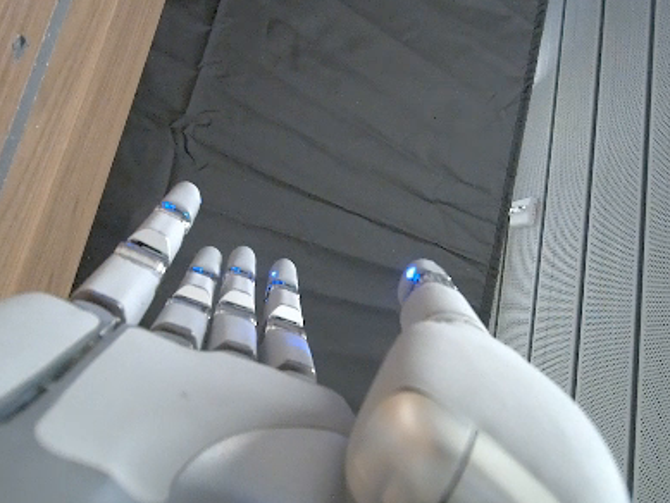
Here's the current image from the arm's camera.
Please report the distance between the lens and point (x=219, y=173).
677 millimetres
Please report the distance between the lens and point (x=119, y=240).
583 millimetres
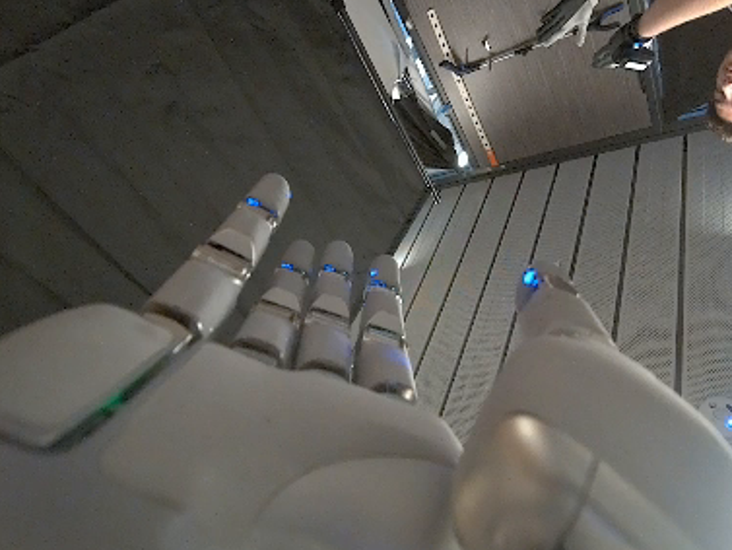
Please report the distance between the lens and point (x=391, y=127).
1210 millimetres
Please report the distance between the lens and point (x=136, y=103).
760 millimetres
